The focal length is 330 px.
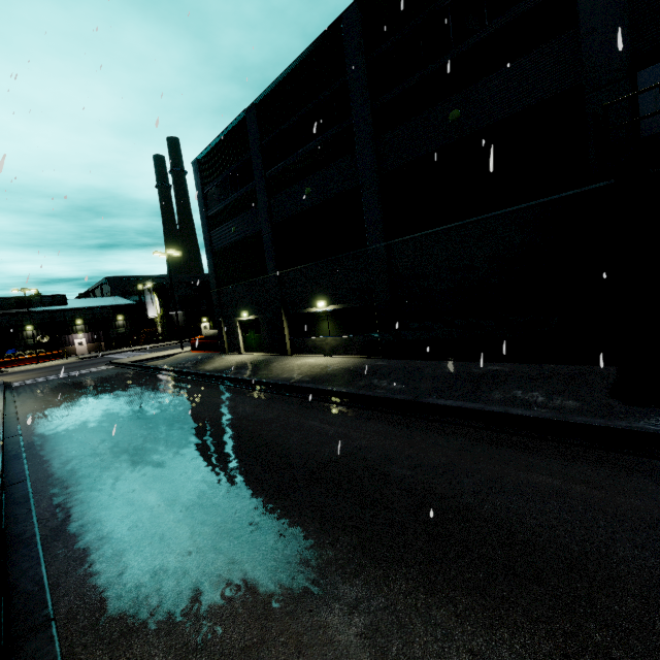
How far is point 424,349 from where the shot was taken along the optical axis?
45.7 ft

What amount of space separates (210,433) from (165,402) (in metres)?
5.24

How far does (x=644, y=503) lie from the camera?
4004 mm

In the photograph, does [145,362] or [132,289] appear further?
[132,289]

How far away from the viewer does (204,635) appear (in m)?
3.04

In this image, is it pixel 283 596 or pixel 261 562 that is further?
pixel 261 562

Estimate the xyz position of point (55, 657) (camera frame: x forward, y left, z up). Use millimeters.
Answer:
(2945, 2453, -2922)

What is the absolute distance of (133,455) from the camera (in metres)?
7.69

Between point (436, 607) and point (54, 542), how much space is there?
5.25 metres

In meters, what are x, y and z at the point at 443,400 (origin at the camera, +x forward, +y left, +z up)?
(7.84, -2.71, -1.68)

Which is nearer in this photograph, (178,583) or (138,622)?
(138,622)

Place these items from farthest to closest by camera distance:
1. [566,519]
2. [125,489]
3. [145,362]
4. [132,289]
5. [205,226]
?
[132,289] > [145,362] > [205,226] > [125,489] > [566,519]

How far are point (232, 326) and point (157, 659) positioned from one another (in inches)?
918

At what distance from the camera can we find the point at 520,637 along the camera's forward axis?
8.79 feet

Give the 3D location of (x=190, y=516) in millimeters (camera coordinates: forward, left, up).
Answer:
(4965, 2102, -2800)

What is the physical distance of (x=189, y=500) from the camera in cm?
540

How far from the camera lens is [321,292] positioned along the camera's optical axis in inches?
703

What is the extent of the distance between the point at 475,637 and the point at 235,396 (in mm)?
10540

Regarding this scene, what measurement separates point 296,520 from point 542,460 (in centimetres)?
395

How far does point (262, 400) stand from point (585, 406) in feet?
28.9

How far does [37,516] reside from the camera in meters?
5.53

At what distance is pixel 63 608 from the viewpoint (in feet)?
11.7

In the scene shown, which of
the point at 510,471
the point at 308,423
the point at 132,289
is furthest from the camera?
the point at 132,289
